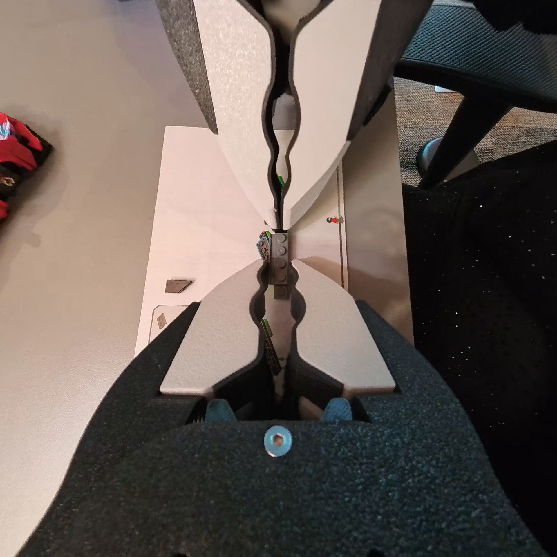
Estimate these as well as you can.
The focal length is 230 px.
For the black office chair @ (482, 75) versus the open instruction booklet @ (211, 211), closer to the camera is the open instruction booklet.
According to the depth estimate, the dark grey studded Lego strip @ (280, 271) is 14.0 cm from the camera.
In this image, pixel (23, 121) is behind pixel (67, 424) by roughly 4.2 cm.
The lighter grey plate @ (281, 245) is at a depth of 14.3 cm.
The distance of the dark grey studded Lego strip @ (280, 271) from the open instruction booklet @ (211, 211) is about 6.4 cm.
